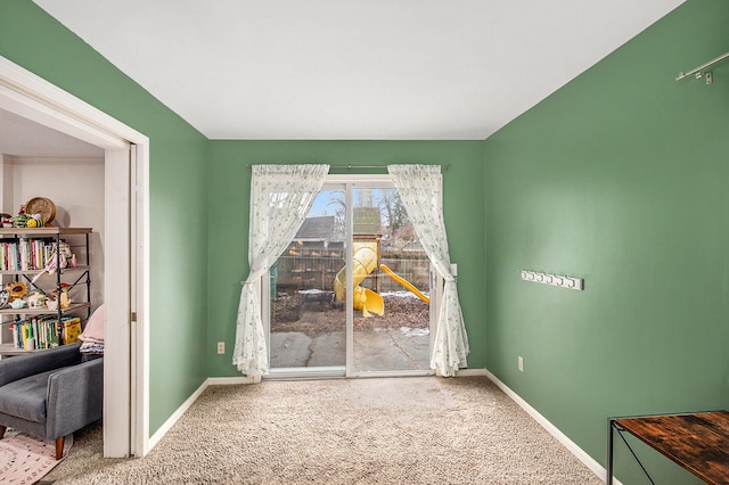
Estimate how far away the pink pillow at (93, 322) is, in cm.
313.3
